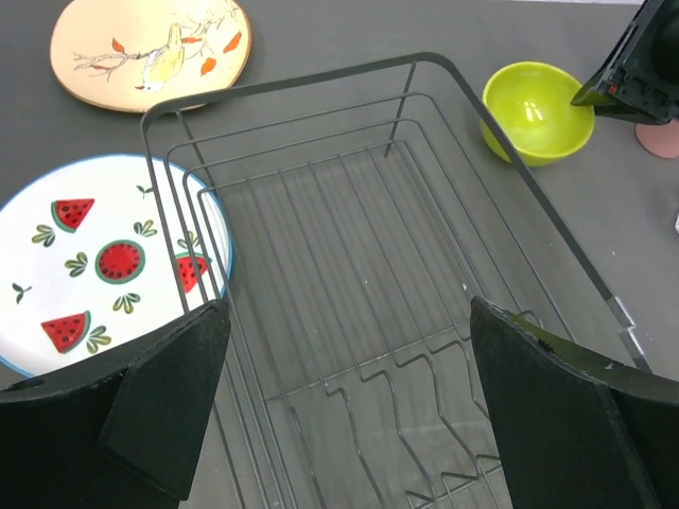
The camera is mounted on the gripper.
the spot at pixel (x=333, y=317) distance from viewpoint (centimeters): 36.3
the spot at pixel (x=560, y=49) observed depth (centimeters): 53.1
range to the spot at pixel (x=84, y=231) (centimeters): 36.1
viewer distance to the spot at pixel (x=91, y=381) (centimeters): 7.7
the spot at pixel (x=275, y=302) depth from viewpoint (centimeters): 36.3
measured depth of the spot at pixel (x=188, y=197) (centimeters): 37.4
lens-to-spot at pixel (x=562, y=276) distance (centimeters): 40.3
